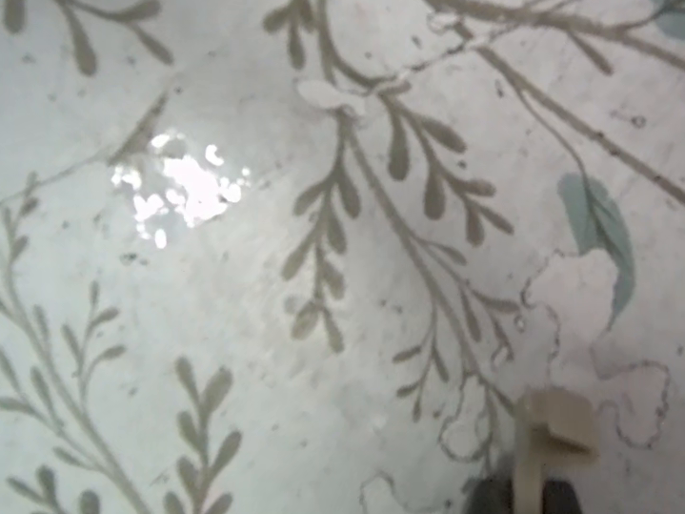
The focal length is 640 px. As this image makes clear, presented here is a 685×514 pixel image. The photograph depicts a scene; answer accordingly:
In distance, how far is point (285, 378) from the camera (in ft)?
0.344

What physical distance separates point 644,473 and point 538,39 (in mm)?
64

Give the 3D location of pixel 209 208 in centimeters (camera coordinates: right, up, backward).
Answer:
(-1.8, 0.7, -10.1)

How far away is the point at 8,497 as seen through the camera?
12.0 centimetres

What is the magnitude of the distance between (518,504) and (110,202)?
0.072 metres

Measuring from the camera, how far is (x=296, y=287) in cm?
10.1

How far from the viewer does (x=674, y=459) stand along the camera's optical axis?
9.3 cm

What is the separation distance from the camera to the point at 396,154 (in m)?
0.092

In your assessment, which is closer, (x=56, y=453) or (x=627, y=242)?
(x=627, y=242)

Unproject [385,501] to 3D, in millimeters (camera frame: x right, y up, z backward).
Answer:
(8, -34, -106)

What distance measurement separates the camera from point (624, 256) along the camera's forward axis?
87 millimetres

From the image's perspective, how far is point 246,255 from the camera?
10.1 cm

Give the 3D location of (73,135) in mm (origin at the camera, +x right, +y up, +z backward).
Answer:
(-36, 17, -103)

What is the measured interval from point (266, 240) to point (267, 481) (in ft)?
0.114

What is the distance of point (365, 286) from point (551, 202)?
0.097 ft

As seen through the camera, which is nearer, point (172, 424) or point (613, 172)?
point (613, 172)

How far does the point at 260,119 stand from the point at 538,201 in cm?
4.1

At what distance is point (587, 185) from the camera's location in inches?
3.40

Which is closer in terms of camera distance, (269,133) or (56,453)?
(269,133)

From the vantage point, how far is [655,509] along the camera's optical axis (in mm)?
96
